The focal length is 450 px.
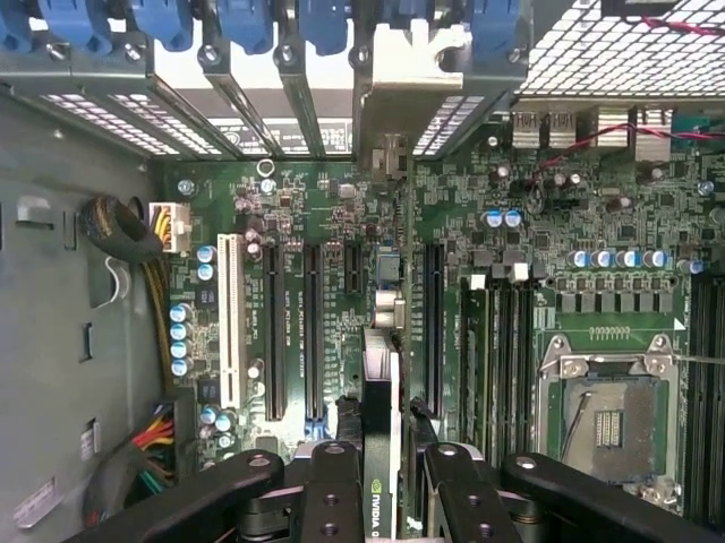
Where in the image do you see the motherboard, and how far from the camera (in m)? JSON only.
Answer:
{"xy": [340, 216], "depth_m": 0.229}

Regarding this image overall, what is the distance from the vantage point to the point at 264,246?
223 millimetres

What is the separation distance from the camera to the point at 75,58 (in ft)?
0.38

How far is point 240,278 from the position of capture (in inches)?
8.73

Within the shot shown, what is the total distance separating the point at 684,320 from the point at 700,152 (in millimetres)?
89

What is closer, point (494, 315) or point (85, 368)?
point (85, 368)

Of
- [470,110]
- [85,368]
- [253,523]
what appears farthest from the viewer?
[85,368]

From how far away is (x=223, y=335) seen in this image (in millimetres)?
219

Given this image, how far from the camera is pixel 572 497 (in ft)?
0.29

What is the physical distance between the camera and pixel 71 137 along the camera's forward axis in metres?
0.16

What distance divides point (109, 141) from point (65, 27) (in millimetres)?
83

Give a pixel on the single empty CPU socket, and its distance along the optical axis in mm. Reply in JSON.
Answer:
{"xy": [606, 424], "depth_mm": 236}

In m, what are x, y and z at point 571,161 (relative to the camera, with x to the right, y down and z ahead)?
(0.108, -0.060, 0.228)

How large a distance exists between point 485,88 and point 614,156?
0.12 metres

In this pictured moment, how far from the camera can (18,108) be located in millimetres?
135

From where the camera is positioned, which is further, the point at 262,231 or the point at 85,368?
the point at 262,231

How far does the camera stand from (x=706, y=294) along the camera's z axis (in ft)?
0.76

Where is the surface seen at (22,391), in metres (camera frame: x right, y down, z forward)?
(-0.106, 0.036, 0.138)

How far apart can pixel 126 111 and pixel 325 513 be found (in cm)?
13.9
